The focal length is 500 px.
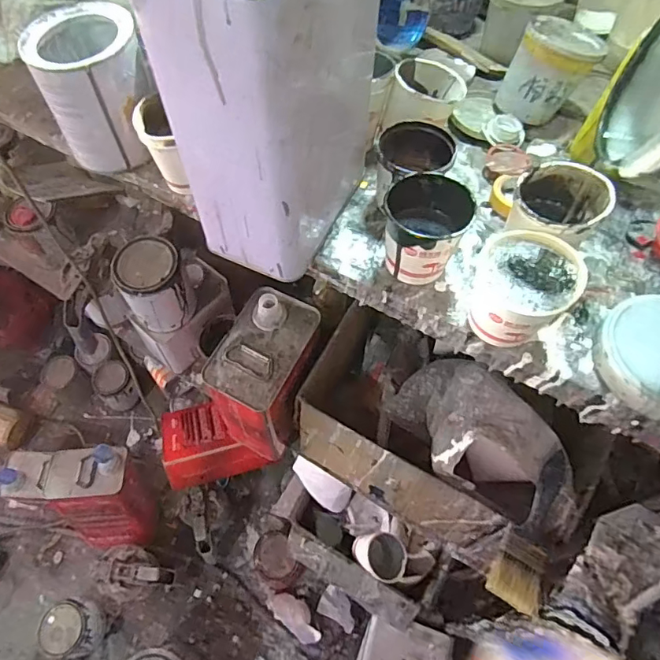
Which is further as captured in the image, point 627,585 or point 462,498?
point 462,498

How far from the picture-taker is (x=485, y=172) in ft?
1.726

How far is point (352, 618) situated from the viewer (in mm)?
1151

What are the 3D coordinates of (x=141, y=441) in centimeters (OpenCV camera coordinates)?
(-52.8, 30.0, 134.1)

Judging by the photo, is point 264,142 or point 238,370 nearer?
point 264,142

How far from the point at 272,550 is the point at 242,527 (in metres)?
0.143

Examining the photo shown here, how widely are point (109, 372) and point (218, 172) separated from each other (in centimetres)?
108.7

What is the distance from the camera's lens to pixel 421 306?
453mm

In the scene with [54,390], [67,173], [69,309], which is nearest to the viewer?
[69,309]

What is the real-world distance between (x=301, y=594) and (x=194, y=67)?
1194 millimetres

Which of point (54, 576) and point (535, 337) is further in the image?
point (54, 576)

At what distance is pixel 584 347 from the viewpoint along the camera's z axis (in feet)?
1.422

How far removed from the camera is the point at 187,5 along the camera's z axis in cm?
24.3

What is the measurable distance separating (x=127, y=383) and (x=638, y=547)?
1122mm

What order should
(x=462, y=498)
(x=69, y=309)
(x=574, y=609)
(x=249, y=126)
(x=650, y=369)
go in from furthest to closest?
(x=69, y=309)
(x=462, y=498)
(x=574, y=609)
(x=650, y=369)
(x=249, y=126)

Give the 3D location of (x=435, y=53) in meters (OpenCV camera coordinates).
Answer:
(0.124, -0.343, 0.613)

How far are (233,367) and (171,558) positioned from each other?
781 mm

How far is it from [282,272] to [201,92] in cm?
18.1

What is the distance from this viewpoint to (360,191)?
0.512 meters

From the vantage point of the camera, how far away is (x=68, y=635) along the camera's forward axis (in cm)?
102.0

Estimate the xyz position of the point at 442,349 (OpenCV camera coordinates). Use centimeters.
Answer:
(17.0, 2.5, 83.8)

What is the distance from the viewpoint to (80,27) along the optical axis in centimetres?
45.5

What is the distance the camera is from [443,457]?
0.635 m
